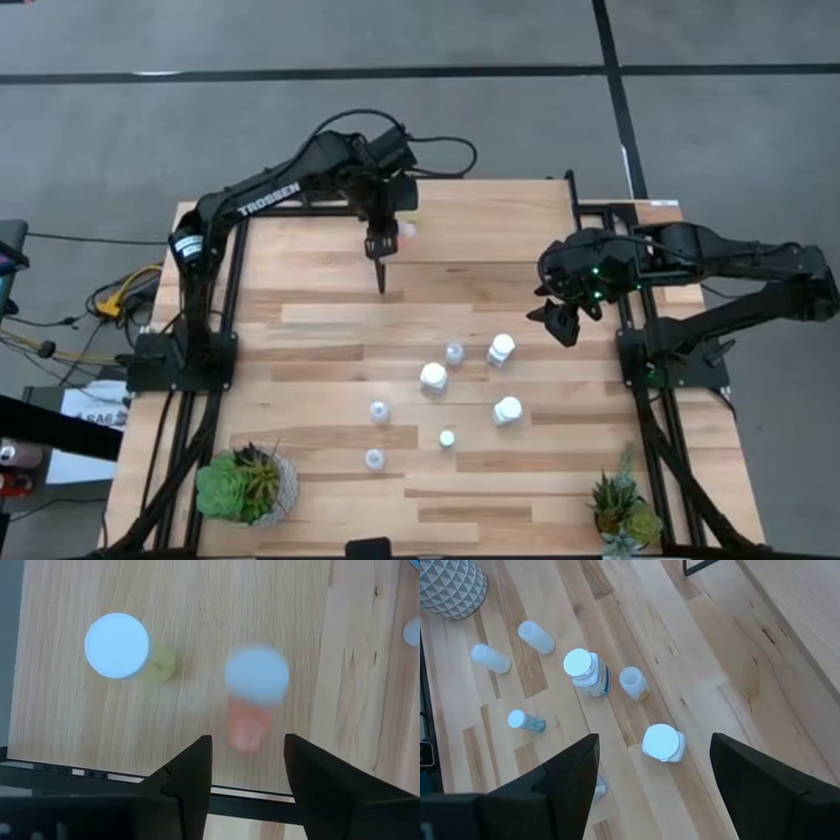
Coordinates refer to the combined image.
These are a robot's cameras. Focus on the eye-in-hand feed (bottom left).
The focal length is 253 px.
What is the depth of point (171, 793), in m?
0.060
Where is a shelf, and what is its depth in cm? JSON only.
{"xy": [191, 654], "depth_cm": 16.0}
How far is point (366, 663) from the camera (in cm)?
29.9
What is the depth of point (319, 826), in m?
0.075
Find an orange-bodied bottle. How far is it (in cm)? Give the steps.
Position in the image: (248, 708)
Endpoints: (257, 644), (257, 749)
Span in pixels = 749 - 644 = 105 px
Actual span: about 6.6 cm
Depth = focal length * actual span / span in pixels = 253 * 6.6 / 105 = 15.9 cm
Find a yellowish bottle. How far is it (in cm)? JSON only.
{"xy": [129, 650], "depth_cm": 10.0}
